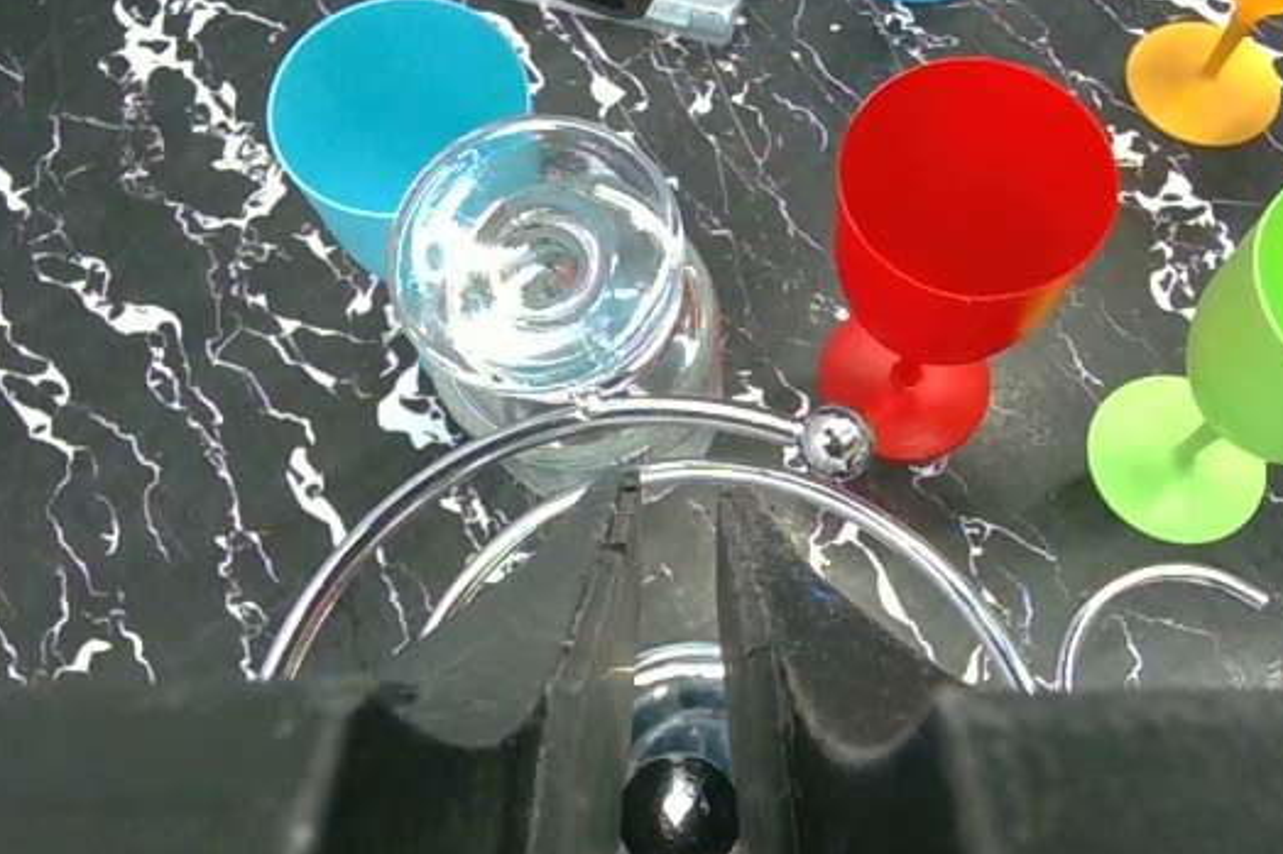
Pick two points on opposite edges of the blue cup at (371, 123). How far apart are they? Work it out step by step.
Real size: about 8.0 cm
Endpoints: (308, 196), (470, 10)
Size in the image = sqrt((470 - 308)^2 + (196 - 10)^2) = 247 px
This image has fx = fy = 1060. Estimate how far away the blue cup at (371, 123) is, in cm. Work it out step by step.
Depth = focal length * real size / size in the image = 1060 * 8.0 / 247 = 34.3 cm
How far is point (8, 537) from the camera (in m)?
0.45
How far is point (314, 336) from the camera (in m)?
0.48
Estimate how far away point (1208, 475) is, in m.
0.44
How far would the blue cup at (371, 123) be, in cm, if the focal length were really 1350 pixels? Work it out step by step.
Depth = focal length * real size / size in the image = 1350 * 8.0 / 247 = 43.7 cm
